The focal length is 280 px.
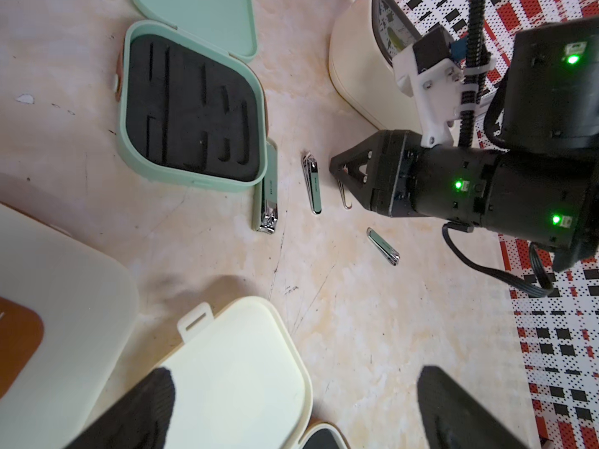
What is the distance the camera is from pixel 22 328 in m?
0.117

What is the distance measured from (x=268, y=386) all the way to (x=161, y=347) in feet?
0.277

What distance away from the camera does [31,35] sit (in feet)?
0.520

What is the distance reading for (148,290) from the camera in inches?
6.79

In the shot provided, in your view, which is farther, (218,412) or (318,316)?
(318,316)

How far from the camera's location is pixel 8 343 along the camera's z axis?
113 mm

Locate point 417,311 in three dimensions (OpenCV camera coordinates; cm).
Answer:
(15.2, 10.6, 37.0)

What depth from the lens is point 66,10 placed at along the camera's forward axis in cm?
17.3

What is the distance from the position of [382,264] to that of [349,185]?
0.110 m

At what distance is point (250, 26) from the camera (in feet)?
0.868

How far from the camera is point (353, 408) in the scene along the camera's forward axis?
0.263 metres

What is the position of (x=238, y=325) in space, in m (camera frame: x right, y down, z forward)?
(-0.044, 0.069, 0.205)

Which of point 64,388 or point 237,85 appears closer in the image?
point 64,388

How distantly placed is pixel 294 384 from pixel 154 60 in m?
0.248

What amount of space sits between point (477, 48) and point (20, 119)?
297mm

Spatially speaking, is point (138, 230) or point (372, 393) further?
point (372, 393)

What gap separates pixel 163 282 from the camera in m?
0.179
